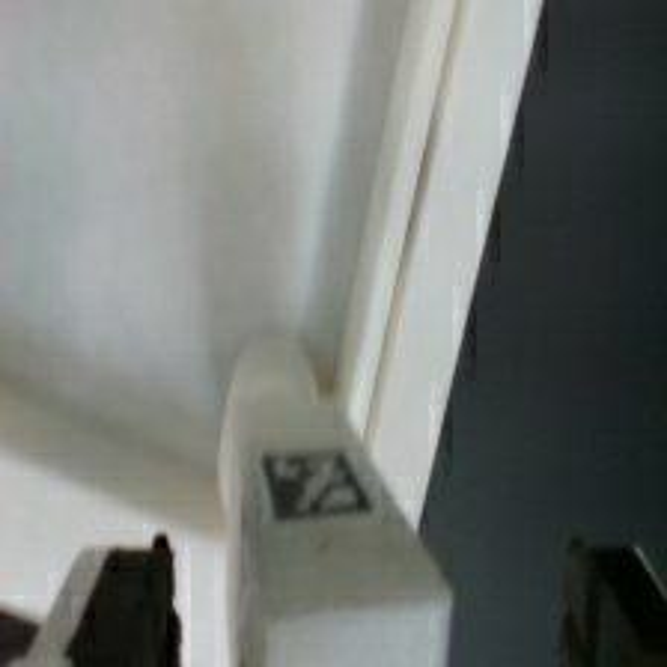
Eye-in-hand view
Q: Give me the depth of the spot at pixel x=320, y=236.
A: 16.0 centimeters
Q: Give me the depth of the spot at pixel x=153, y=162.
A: 15.0 centimeters
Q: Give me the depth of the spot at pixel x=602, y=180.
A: 17.2 centimeters
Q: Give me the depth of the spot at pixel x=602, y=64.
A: 16.6 centimeters
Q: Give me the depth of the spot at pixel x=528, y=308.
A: 17.6 centimeters
